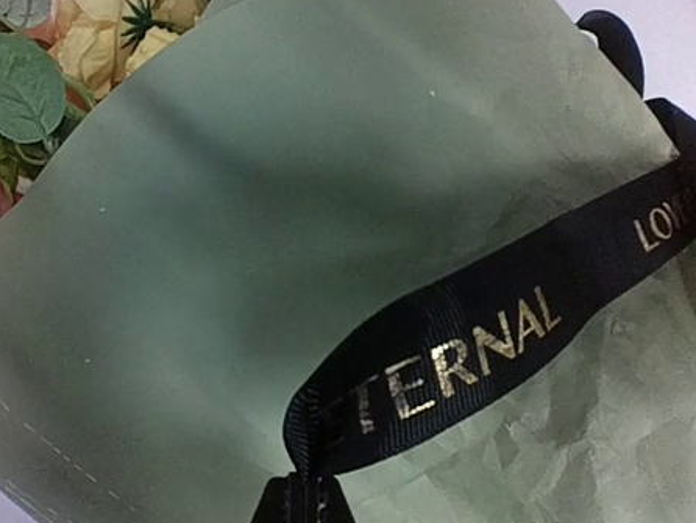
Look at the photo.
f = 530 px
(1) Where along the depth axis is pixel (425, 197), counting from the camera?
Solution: 6.1 in
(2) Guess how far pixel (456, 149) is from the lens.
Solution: 6.1 in
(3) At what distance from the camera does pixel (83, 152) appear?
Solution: 5.6 in
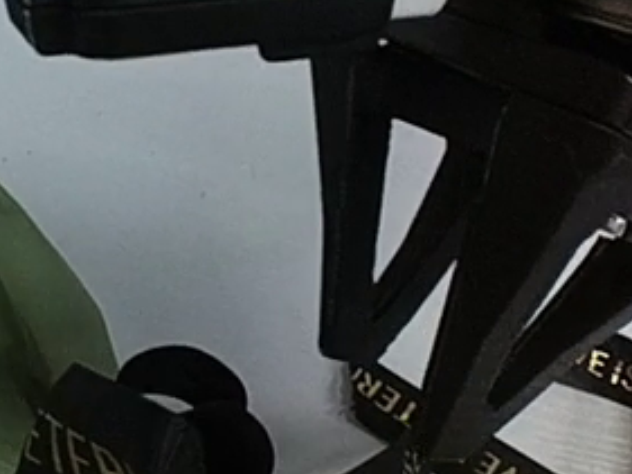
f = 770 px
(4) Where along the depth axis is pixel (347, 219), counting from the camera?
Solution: 6.7 in
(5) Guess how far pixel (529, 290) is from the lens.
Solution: 5.0 in
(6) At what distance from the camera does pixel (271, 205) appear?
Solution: 13.3 in
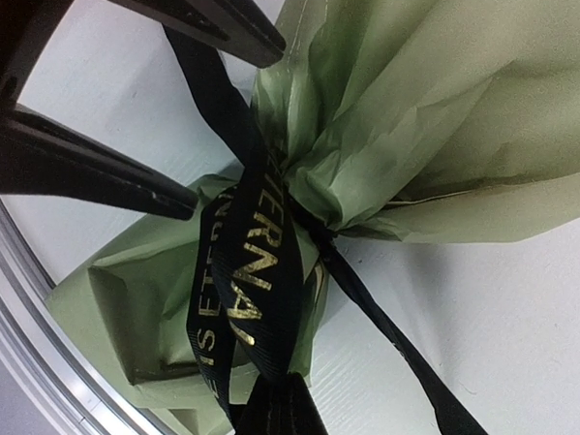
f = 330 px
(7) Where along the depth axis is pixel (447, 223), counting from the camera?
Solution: 5.1 in
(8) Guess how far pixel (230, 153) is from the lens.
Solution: 7.2 in
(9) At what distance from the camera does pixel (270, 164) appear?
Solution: 3.8 in
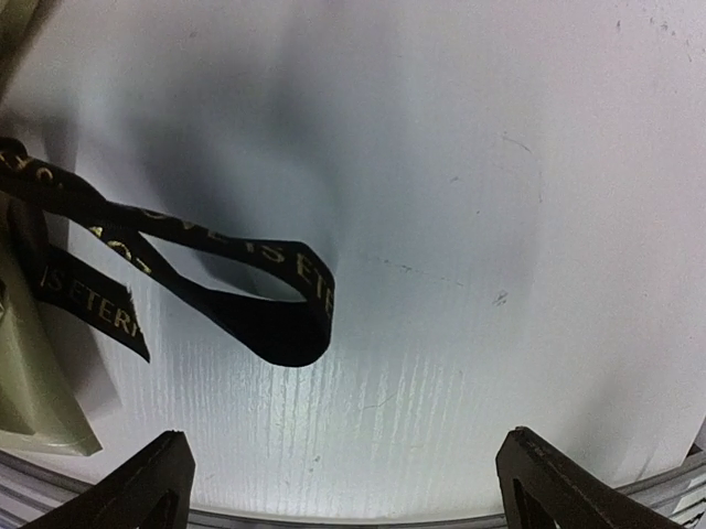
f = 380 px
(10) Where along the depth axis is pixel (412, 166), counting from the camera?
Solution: 5.3 in
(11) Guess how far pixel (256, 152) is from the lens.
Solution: 5.1 in
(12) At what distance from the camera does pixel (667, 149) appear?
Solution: 5.5 in
